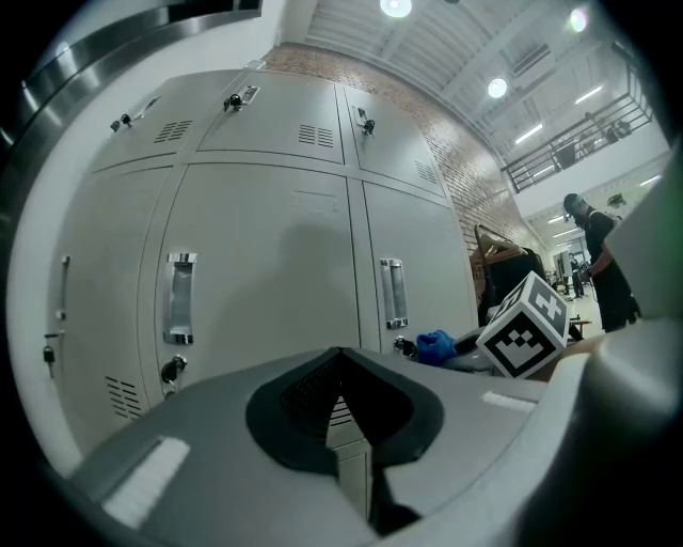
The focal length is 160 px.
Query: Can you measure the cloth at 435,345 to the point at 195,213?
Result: About 38 cm apart.
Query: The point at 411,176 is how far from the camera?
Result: I'd say 33 cm.
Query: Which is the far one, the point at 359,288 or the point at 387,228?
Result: That's the point at 387,228.
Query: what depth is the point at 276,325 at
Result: It's 18 cm away.
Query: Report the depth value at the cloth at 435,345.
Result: I'd estimate 20 cm.
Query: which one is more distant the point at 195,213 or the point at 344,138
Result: The point at 344,138 is the more distant one.
